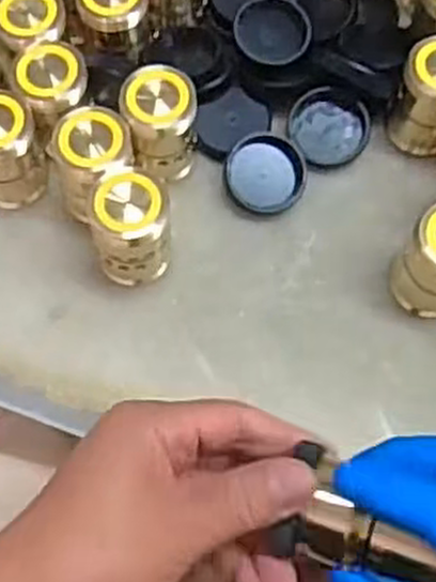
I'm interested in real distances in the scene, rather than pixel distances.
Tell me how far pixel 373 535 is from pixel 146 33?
291mm

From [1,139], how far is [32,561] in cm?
20.5

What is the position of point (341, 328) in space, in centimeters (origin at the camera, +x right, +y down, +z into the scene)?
(6.3, 1.9, 43.8)

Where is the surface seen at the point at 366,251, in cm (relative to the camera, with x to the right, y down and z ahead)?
(7.8, -2.1, 45.4)

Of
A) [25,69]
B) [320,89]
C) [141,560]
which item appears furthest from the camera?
[320,89]

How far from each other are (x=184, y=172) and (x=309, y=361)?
12.6cm

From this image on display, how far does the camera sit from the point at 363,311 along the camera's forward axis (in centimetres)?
44.1

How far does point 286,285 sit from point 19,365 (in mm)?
144

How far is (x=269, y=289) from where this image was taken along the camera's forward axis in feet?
1.45

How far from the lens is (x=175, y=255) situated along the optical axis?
45.1cm

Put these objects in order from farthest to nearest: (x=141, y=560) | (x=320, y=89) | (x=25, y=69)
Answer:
(x=320, y=89)
(x=25, y=69)
(x=141, y=560)

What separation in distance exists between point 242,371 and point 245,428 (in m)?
0.07

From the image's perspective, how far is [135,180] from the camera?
0.39 meters

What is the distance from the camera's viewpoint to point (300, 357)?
432 mm

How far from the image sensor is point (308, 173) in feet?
1.52

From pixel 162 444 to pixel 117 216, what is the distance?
11.4 centimetres

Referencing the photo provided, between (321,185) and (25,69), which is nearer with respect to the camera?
(25,69)

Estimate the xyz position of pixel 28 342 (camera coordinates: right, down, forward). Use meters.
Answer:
(-0.098, 0.027, 0.432)

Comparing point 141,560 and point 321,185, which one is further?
point 321,185

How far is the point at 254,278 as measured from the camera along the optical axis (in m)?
0.44

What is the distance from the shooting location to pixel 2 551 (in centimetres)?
30.6

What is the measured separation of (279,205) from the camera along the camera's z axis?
455 mm

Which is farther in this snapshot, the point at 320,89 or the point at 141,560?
the point at 320,89
